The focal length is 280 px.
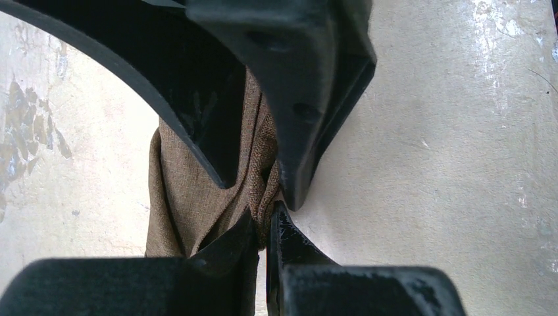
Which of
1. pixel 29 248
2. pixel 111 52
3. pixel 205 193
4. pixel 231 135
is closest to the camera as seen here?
pixel 111 52

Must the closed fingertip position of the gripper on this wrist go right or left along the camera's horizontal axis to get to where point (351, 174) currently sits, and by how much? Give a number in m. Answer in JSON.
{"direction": "right", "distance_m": 0.049}

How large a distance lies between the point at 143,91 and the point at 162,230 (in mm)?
130

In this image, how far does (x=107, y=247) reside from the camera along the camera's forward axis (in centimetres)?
25.3

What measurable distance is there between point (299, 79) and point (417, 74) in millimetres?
124

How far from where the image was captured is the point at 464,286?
15.4 centimetres

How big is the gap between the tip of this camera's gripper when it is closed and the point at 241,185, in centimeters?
3.7

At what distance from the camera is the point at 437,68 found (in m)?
0.15

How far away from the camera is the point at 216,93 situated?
0.360 ft

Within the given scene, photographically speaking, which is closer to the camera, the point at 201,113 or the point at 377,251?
the point at 201,113

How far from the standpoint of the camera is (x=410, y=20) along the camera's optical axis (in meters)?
0.16

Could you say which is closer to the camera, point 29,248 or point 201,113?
point 201,113

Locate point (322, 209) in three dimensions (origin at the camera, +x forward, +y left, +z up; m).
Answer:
(0.180, -0.025, -0.031)

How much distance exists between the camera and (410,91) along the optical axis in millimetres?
159

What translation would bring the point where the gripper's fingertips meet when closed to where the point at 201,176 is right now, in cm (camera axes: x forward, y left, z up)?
(4.4, 4.8, 1.5)

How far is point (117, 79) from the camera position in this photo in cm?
23.9

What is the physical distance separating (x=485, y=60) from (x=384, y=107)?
0.177ft

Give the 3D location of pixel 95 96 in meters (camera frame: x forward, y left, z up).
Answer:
(0.250, 0.168, 0.057)

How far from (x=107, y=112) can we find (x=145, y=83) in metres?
0.20

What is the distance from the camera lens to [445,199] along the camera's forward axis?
0.15 metres

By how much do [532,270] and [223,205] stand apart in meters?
0.17

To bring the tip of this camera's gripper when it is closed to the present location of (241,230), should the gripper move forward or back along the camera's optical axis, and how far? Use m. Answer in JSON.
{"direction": "back", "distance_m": 0.040}

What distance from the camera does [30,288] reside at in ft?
0.11

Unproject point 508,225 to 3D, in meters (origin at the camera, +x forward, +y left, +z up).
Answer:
(0.145, -0.117, -0.034)

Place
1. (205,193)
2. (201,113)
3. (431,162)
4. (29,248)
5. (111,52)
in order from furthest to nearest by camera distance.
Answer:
(29,248), (205,193), (431,162), (201,113), (111,52)

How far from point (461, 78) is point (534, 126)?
42mm

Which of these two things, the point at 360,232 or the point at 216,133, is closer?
the point at 216,133
